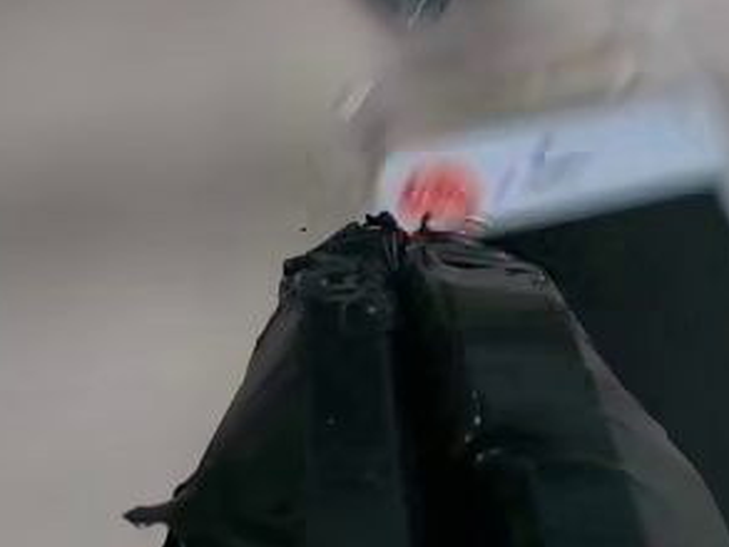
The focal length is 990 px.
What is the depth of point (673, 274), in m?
0.15
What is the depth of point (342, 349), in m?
0.07
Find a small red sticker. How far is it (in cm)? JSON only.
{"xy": [441, 192], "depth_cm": 16.1}
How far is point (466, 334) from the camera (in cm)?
7.1
